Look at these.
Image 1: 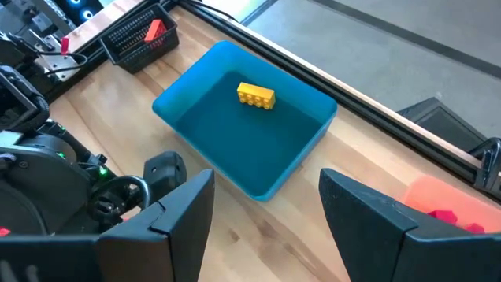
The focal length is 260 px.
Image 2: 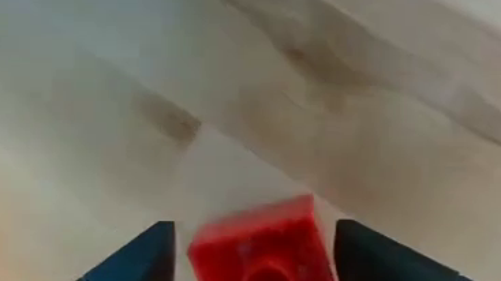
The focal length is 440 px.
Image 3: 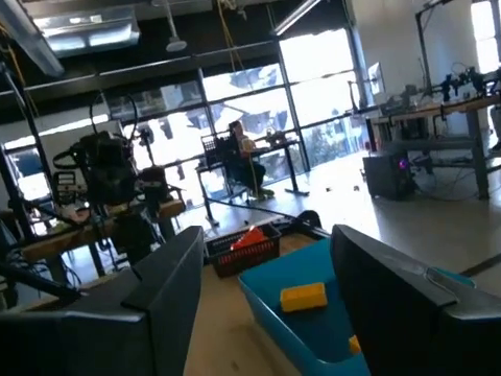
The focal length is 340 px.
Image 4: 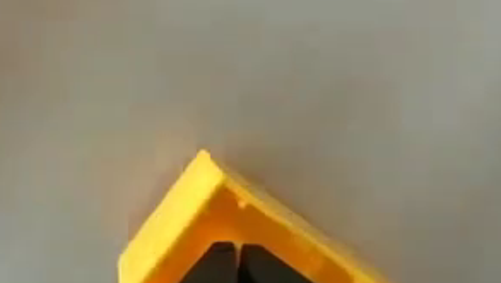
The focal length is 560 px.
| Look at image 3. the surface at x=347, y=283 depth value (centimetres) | 9.4 |
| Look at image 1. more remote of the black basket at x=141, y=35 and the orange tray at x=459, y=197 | black basket |
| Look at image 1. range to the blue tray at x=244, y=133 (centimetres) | 45.2 |
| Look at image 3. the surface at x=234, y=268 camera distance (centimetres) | 68.2 |
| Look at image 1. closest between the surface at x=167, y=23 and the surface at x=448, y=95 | surface at x=167, y=23 |
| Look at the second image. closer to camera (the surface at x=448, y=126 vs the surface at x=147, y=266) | surface at x=147, y=266 |
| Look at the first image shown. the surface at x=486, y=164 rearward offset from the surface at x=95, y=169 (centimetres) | 6.9 |
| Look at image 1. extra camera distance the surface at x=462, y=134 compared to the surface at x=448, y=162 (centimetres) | 37.3 |
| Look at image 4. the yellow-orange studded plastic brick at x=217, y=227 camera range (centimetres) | 10.8 |
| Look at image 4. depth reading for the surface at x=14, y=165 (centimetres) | 11.0 |
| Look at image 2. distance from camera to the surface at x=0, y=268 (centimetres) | 14.3 |
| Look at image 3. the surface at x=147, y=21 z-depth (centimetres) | 430.6 |
